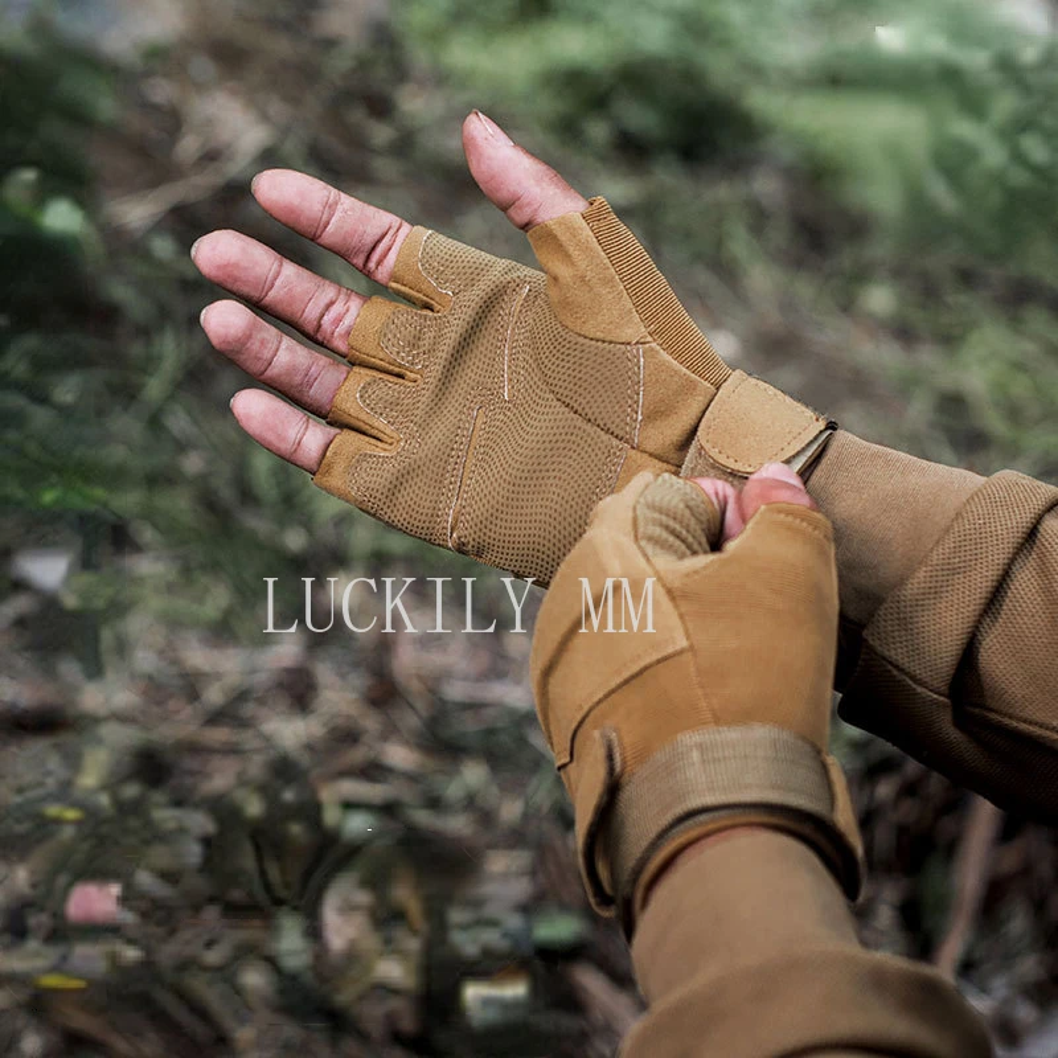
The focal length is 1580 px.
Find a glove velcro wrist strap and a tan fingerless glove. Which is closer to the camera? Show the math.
Glove velcro wrist strap: at (705, 794), depth ≈ 40.2 cm
Tan fingerless glove: at (537, 393), depth ≈ 54.5 cm
Comparison: 40.2 < 54.5
Closer: glove velcro wrist strap
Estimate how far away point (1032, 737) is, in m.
0.472
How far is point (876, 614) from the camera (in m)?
0.490
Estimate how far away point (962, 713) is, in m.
0.485
